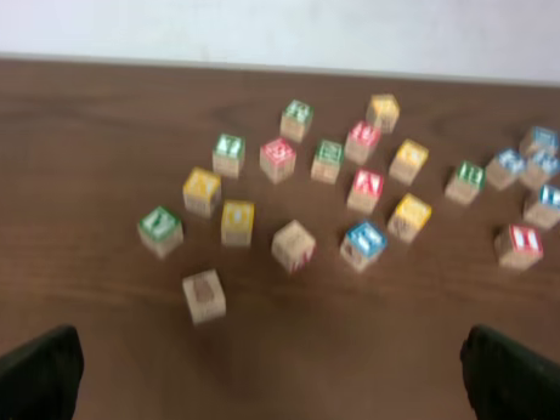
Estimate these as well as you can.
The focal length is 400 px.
The depth gap between the spot at (x=327, y=403) and the farther spot at (x=348, y=261) is 0.076m.
Looking at the spot at (x=559, y=194) and the spot at (x=501, y=402), the one further back is the spot at (x=559, y=194).
Straight-line distance, the spot at (x=79, y=90) to the spot at (x=327, y=403): 0.472m.
Relative to the camera, the spot at (x=79, y=90) sits at a depth of 0.505m.
How much farther the spot at (x=412, y=58) is than the spot at (x=428, y=221) from the camera: 0.128m.
The segment joining the spot at (x=412, y=58) and the spot at (x=501, y=402) has a length of 0.573m.
